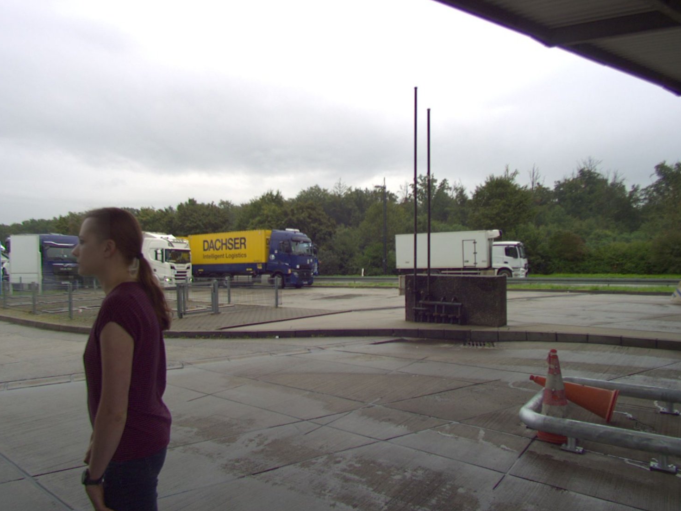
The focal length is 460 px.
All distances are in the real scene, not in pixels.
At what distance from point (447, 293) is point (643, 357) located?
384 centimetres

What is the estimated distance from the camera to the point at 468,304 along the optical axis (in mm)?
10023

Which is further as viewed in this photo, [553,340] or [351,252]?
[351,252]

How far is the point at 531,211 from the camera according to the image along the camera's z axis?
44.1 meters

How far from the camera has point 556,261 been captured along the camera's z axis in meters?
42.1

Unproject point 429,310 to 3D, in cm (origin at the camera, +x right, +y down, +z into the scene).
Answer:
(199, 120, 1044)

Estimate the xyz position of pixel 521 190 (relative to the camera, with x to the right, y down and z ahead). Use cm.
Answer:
(1730, -609, 4560)

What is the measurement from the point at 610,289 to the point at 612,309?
9.01m

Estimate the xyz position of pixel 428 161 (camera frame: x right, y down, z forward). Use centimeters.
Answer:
(193, -200, 1032)

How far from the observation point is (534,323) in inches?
450

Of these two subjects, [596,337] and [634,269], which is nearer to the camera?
[596,337]

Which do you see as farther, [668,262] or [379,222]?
[379,222]

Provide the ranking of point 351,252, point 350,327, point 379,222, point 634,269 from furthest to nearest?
1. point 351,252
2. point 379,222
3. point 634,269
4. point 350,327

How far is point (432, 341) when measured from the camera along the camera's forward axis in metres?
9.39

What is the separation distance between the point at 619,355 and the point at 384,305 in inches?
412

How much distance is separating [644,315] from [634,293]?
10.3 m

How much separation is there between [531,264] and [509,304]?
3447 centimetres

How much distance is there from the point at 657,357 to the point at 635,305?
34.6 ft

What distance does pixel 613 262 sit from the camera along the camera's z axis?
40.3 metres

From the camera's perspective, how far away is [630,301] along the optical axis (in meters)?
18.2

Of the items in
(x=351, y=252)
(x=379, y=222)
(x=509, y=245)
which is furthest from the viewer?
(x=351, y=252)

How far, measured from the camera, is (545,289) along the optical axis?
81.0 ft

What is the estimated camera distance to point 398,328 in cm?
968
